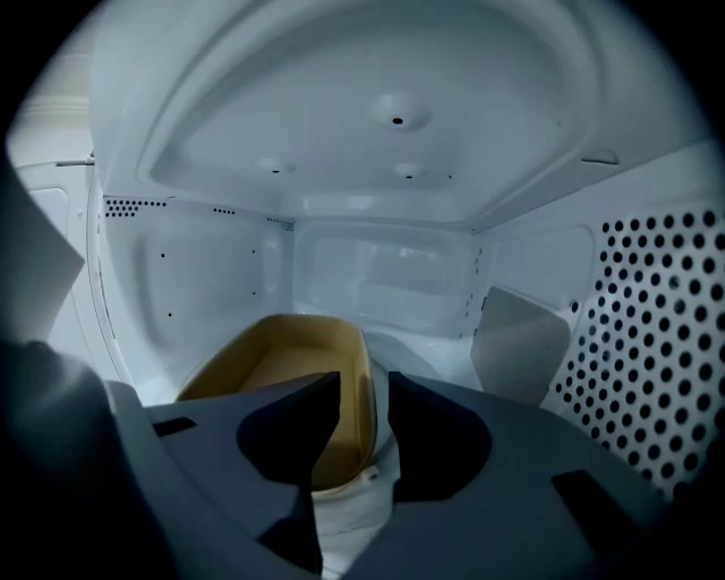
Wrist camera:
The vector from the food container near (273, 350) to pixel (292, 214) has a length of 21.4 centimeters.
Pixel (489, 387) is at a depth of 9.7 centimeters.
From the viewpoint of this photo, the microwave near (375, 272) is 26.1 centimeters away.
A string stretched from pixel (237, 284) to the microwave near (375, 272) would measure 20.3 centimeters.
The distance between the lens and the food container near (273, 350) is 15.6 centimeters.
